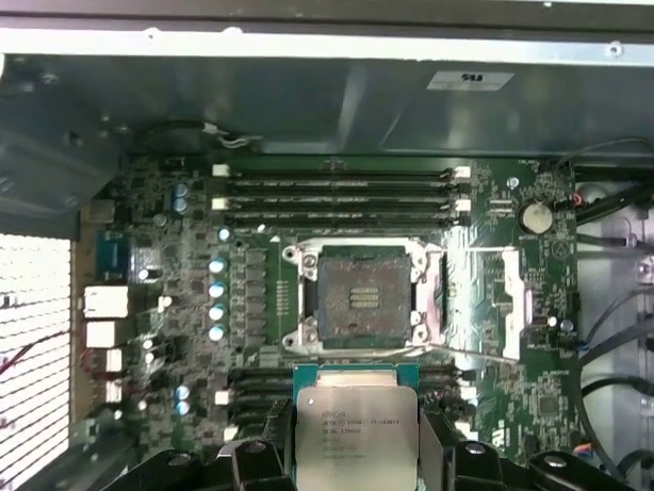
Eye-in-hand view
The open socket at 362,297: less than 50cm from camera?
yes
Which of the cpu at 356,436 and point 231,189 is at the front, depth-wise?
the cpu at 356,436
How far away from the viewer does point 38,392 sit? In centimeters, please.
approx. 19.8cm
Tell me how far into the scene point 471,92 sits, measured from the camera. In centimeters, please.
approx. 17.7cm
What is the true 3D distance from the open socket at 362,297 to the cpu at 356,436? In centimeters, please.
approx. 12.8cm
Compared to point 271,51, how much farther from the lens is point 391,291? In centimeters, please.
approx. 14.8cm
